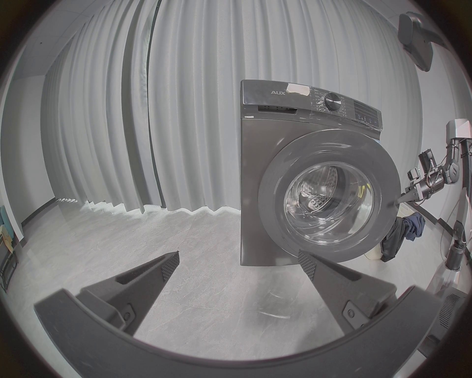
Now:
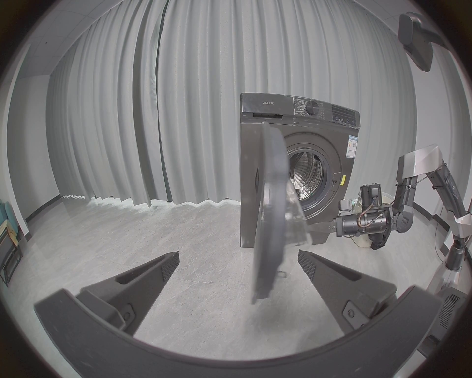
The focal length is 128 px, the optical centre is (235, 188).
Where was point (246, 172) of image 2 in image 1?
[248, 183]
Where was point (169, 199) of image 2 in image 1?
[163, 205]
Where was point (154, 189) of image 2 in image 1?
[147, 193]
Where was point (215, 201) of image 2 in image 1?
[212, 209]
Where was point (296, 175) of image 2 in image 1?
[305, 184]
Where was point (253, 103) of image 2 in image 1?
[259, 93]
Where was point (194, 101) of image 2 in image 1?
[187, 97]
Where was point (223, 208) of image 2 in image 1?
[221, 216]
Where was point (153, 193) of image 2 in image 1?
[146, 197]
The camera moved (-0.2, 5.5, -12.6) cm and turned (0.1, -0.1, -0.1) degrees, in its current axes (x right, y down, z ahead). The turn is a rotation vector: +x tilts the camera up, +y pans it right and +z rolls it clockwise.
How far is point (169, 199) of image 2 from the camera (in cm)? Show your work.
Match in image 1: (163, 205)
Lens distortion: too large to triangulate
Depth by eye ≈ 129.4 cm
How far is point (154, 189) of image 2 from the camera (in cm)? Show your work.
Match in image 1: (147, 193)
Lens distortion: too large to triangulate
Depth by eye ≈ 122.8 cm
